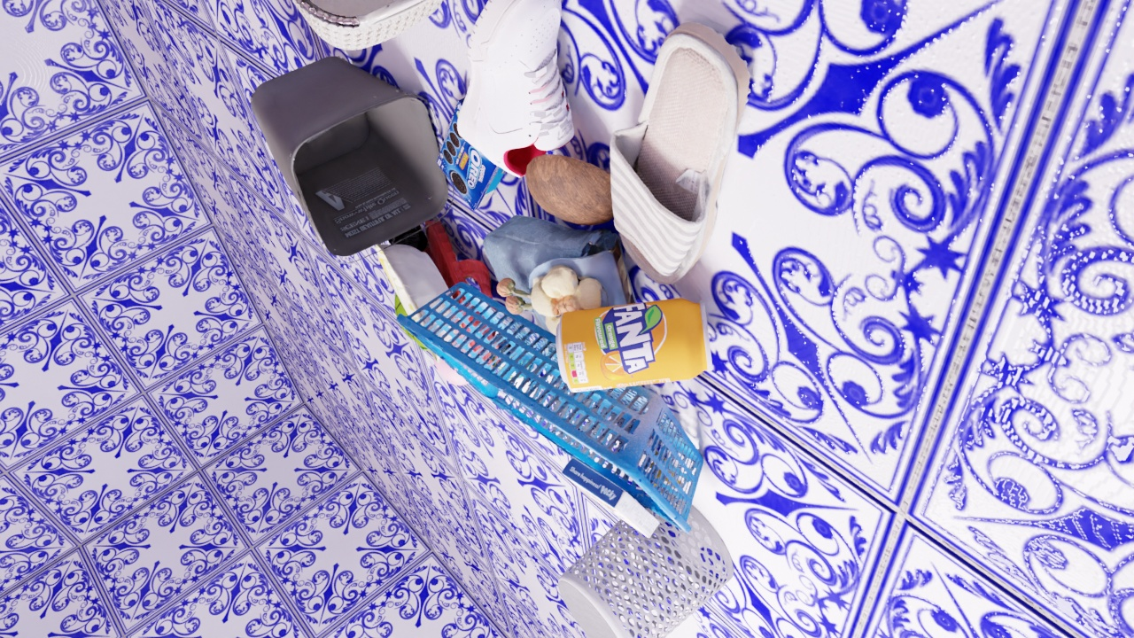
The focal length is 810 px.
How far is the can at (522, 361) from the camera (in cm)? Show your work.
Edges: (536, 333), (515, 388)
Actual span across the view: about 8.7 cm
Span in the image = sqrt((536 - 515)^2 + (388 - 333)^2) = 59 px
Depth = focal length * actual span / span in the image = 810 * 8.7 / 59 = 119.4 cm
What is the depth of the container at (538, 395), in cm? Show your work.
Edges: (399, 314), (689, 513)
Actual span across the view: about 41.5 cm
Span in the image = sqrt((689 - 399)^2 + (513 - 314)^2) = 352 px
Depth = focal length * actual span / span in the image = 810 * 41.5 / 352 = 95.5 cm
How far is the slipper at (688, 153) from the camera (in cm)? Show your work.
Edges: (707, 26), (637, 266)
Actual span across the view: about 21.1 cm
Span in the image = sqrt((707 - 637)^2 + (266 - 26)^2) = 250 px
Depth = focal length * actual span / span in the image = 810 * 21.1 / 250 = 68.4 cm
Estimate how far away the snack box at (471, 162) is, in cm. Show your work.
Edges: (458, 103), (476, 208)
Actual span across the view: about 12.7 cm
Span in the image = sqrt((476 - 458)^2 + (208 - 103)^2) = 107 px
Depth = focal length * actual span / span in the image = 810 * 12.7 / 107 = 96.1 cm
